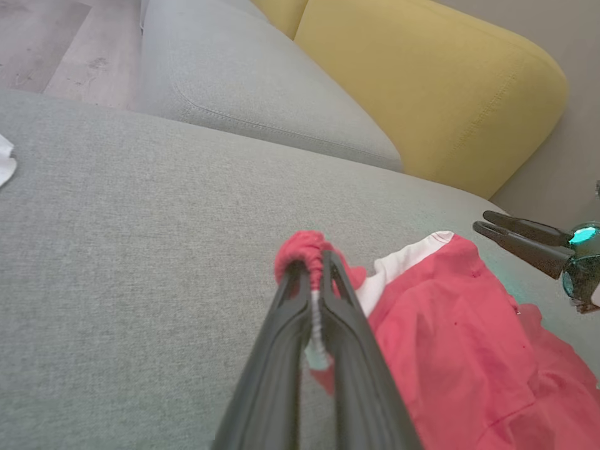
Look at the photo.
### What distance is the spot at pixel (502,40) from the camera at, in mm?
Roughly 664 mm.

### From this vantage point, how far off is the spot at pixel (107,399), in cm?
13.3 cm from the camera.

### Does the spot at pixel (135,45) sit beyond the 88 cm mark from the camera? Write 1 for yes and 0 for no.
1

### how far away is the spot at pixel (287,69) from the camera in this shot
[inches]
Depth: 30.8 in.

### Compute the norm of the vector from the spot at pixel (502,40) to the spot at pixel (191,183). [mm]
Estimated: 779 mm.

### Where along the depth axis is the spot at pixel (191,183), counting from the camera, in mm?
Depth: 263 mm.

